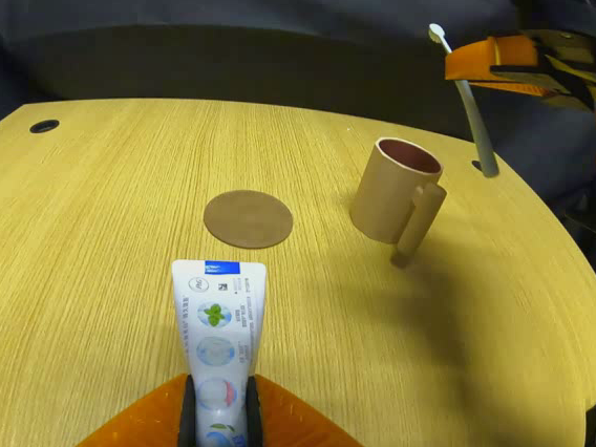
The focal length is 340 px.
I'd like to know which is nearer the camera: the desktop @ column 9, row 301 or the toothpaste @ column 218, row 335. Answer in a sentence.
Of the desktop @ column 9, row 301 and the toothpaste @ column 218, row 335, the camera is closer to the toothpaste.

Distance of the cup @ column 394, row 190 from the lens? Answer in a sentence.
The cup @ column 394, row 190 appears at a camera distance of 29.7 cm.

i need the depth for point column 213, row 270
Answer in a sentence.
Seen from the camera, point column 213, row 270 lies at a depth of 14.2 cm.

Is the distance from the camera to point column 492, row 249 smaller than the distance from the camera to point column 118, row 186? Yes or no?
No

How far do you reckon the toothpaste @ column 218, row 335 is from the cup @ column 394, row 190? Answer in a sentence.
The distance from the toothpaste @ column 218, row 335 to the cup @ column 394, row 190 is 22.7 cm.

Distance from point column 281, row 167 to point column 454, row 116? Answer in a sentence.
The estimated distance from point column 281, row 167 to point column 454, row 116 is 46.3 cm.

